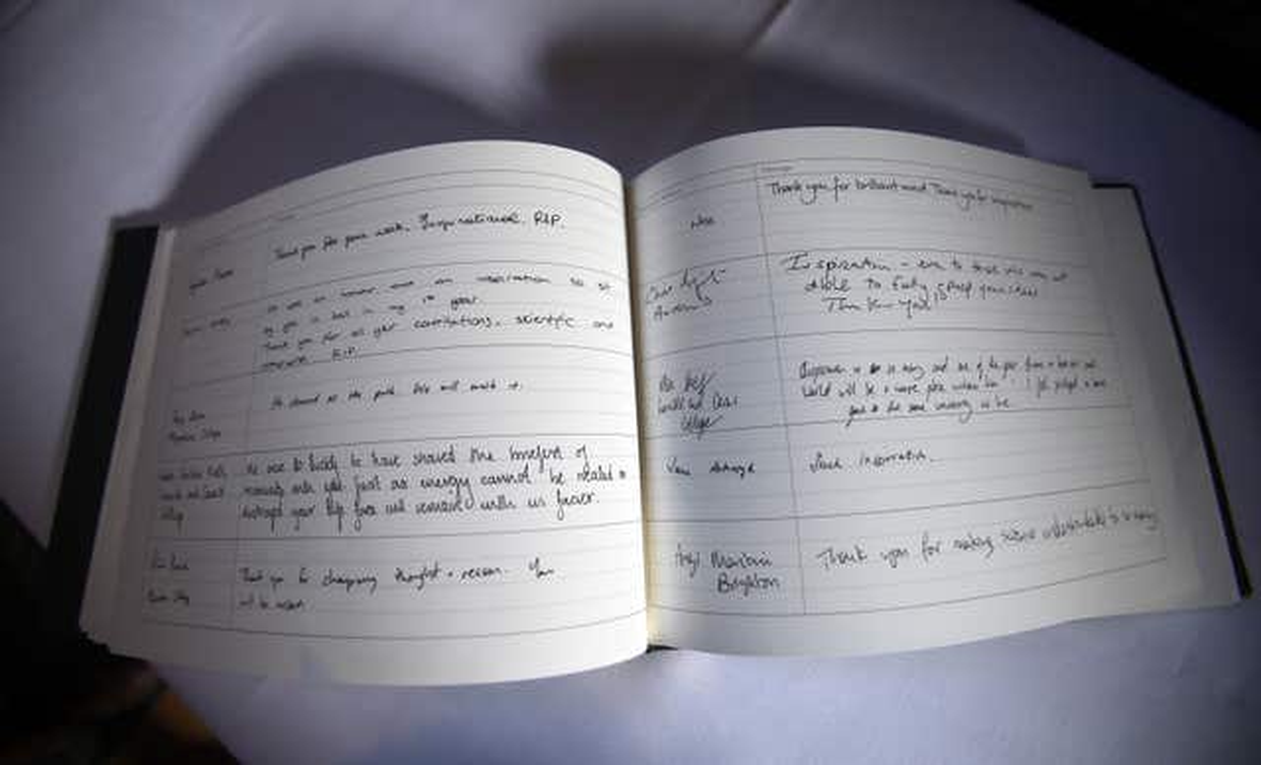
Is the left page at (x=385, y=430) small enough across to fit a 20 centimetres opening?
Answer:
no
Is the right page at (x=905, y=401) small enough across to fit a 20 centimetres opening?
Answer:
no
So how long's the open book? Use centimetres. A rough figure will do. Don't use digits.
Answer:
forty-seven centimetres
